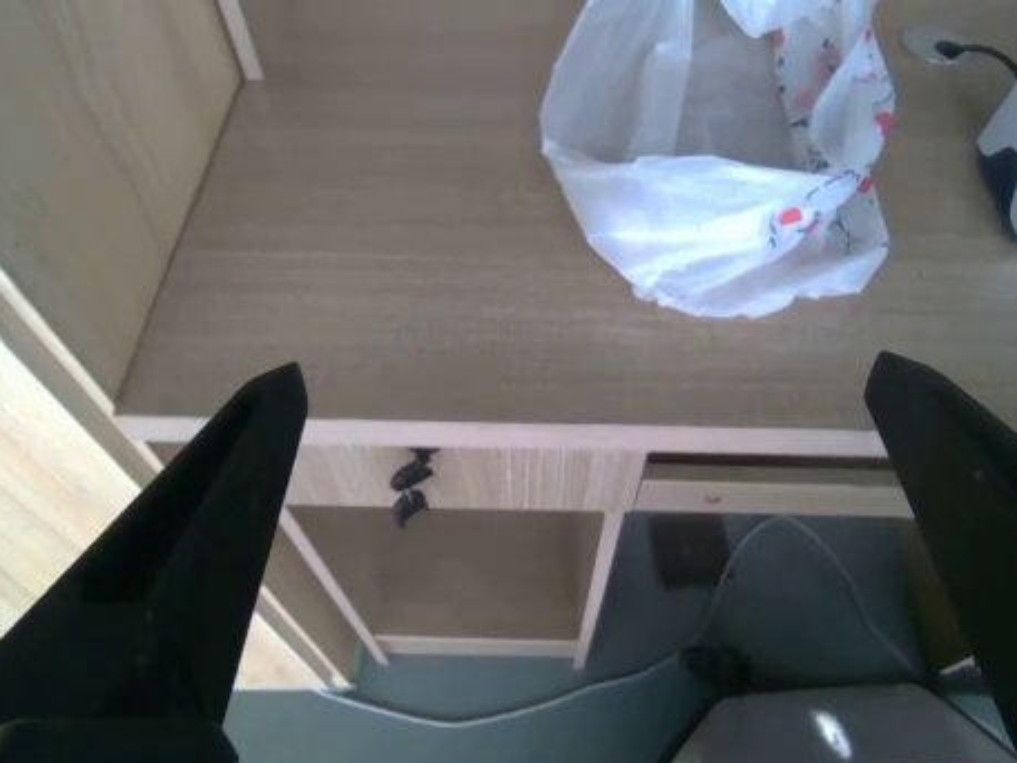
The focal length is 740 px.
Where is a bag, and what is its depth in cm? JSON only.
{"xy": [717, 112], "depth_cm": 57.0}
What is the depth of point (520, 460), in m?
0.490
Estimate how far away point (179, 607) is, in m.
0.086
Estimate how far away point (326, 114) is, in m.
0.577
